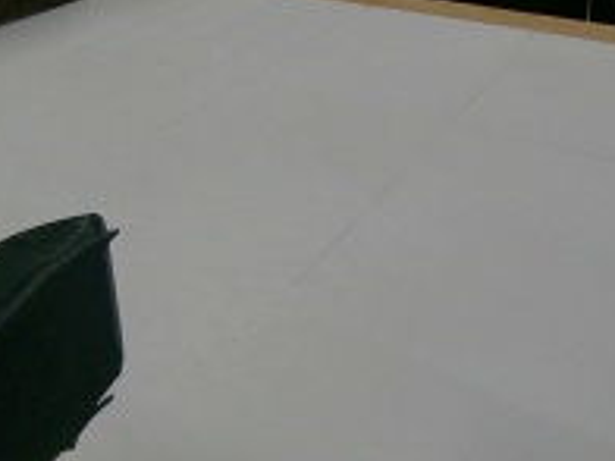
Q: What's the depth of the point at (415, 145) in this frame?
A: Approximately 304 millimeters
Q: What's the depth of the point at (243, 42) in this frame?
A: Approximately 424 millimeters
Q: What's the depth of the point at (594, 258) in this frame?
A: Approximately 228 millimeters
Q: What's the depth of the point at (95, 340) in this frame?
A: Approximately 87 millimeters
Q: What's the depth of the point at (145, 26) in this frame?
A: Approximately 457 millimeters
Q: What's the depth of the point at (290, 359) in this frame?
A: Approximately 199 millimeters
